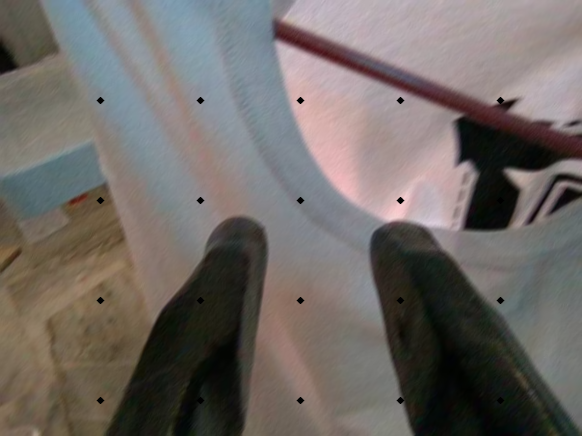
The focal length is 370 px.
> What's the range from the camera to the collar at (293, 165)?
16.2cm
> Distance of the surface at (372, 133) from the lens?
18.6cm
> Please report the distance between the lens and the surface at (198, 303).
6.5cm
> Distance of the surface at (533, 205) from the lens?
20.2cm
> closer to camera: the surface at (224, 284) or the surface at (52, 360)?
the surface at (224, 284)
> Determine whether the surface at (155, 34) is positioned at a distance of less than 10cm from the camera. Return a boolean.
false
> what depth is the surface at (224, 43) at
14.1cm
